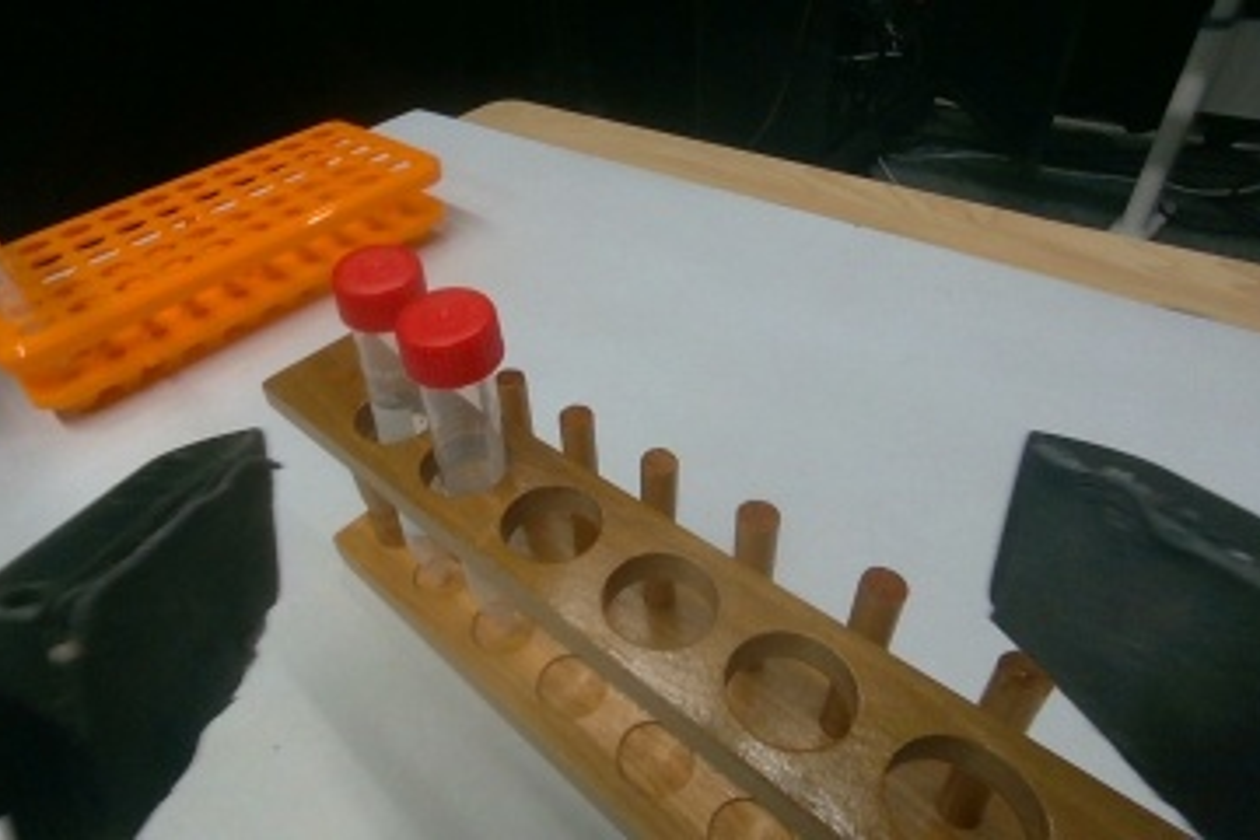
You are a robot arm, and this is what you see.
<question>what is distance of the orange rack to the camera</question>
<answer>I'd say 36.5cm.</answer>
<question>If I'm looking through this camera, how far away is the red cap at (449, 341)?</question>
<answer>14.5cm, roughly.</answer>
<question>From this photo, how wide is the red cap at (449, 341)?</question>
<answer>roughly 2.0cm</answer>
